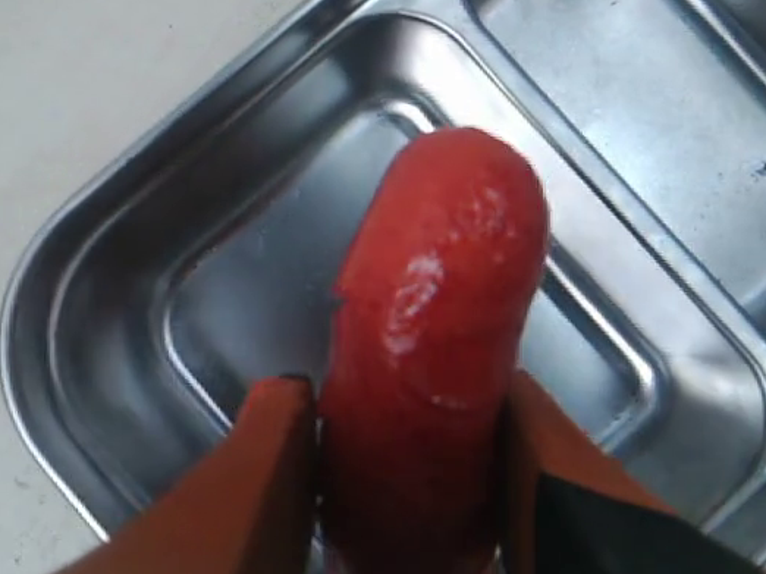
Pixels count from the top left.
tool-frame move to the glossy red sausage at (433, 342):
0.3 cm to the right; 2.7 cm up; 1.9 cm back
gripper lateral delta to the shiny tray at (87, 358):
7.1 cm to the left
